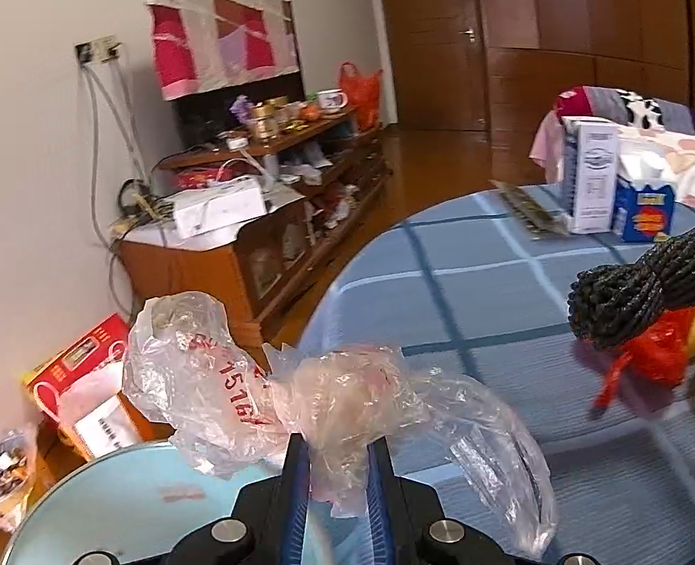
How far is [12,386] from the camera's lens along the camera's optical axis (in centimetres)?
95.7

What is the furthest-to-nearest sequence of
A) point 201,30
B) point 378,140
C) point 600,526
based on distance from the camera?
1. point 378,140
2. point 201,30
3. point 600,526

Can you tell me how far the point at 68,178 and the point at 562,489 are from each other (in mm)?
1409

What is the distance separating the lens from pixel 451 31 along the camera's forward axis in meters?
3.397

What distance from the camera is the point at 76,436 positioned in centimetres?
80.2

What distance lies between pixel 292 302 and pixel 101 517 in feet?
4.119

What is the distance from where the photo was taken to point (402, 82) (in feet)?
12.715

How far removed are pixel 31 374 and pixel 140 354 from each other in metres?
1.190

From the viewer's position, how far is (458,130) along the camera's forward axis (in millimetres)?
3850

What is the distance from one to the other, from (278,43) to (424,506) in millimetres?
2078

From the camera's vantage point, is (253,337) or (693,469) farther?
(253,337)

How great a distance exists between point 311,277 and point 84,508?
138.0 cm

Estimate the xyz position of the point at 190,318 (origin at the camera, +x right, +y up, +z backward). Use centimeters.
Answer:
(-4.9, -1.0, -13.2)

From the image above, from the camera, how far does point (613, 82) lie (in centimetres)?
264.2

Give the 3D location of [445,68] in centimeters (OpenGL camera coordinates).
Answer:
(88.0, 196.2, -361.2)

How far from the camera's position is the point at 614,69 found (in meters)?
2.585

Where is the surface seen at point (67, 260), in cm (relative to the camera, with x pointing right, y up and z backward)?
(-84.6, 9.2, -114.6)

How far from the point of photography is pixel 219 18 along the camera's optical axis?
1.397 metres

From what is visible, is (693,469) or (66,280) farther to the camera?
(66,280)

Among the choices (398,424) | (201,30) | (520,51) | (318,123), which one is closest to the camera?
(398,424)

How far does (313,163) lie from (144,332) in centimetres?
169.3

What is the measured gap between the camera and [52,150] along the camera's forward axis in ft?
3.473

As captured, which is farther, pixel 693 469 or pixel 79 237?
pixel 79 237
